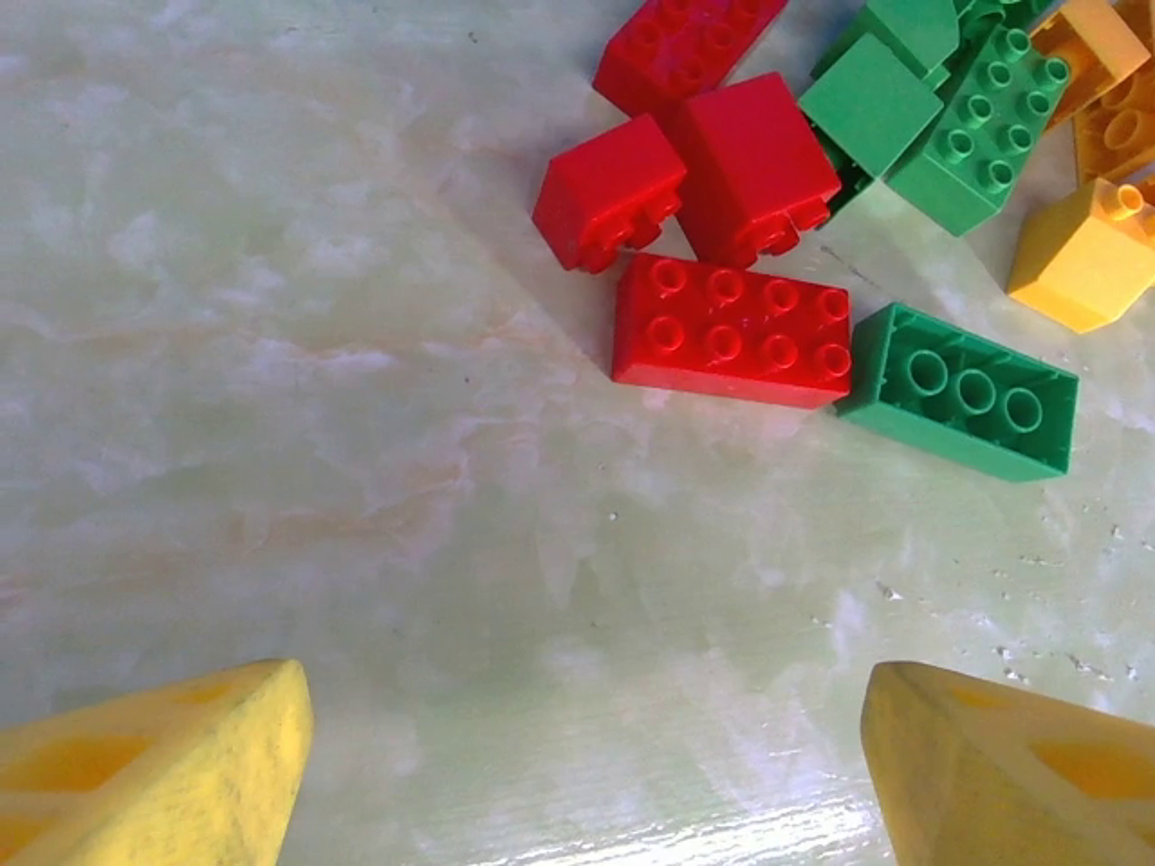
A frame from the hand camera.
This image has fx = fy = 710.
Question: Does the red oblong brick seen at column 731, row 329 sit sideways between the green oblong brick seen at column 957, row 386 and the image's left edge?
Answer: Yes

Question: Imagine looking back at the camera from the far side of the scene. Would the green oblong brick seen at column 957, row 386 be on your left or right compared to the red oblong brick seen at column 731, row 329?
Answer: Left

